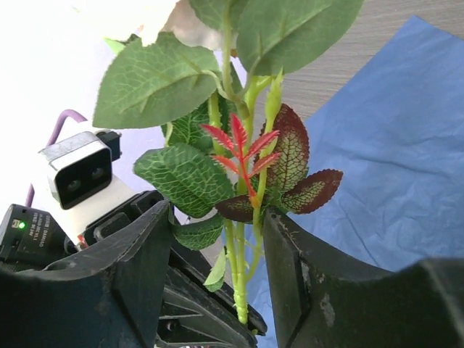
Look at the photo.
**Question:** If this image were split down the middle into two tiles, which tile would lack the part of the blue paper at (420,128), left or right?
**Answer:** left

**Question:** Suppose two copies of the blue paper at (420,128) slid sideways at the same speed in opposite directions. Which way, right or left, is the one that exits the photo last going?
**Answer:** left

